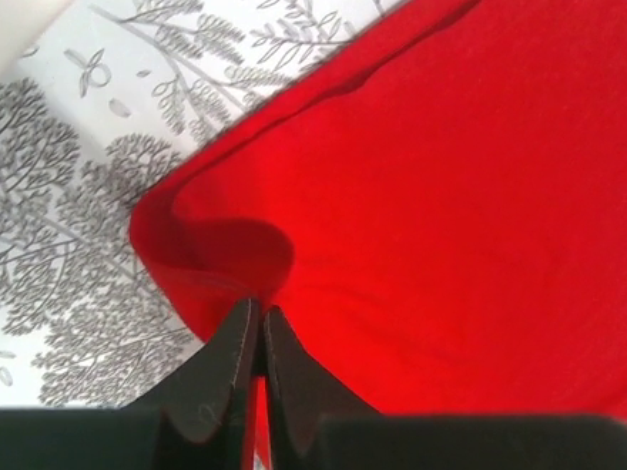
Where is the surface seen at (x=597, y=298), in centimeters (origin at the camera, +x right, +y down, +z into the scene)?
(18.6, 4.2, 38.2)

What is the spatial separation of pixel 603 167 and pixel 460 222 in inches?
3.71

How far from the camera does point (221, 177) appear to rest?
180mm

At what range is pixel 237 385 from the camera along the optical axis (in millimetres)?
88

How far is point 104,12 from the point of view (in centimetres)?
13.8

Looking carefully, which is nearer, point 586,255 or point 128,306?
point 128,306

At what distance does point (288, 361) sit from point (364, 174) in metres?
0.126

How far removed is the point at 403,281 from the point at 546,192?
87 millimetres

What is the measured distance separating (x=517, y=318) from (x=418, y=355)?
0.076 m

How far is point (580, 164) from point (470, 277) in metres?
0.076

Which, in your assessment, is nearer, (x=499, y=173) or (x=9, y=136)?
(x=9, y=136)

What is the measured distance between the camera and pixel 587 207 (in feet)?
1.024

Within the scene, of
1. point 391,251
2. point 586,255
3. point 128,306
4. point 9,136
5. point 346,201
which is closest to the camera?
point 9,136

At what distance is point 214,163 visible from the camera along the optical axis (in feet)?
0.582

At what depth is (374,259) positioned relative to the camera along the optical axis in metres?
0.243

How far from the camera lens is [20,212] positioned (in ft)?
0.501

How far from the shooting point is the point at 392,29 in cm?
18.6

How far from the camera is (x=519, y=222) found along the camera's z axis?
0.941ft

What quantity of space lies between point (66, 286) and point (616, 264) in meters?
0.334

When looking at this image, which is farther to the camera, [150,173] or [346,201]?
[346,201]

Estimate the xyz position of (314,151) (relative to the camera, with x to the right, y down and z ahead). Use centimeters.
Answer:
(0.0, -2.9, 19.5)

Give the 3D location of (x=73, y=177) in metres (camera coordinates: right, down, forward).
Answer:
(-0.069, -0.017, 0.156)

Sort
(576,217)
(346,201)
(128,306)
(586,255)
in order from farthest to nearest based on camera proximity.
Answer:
(586,255) → (576,217) → (346,201) → (128,306)
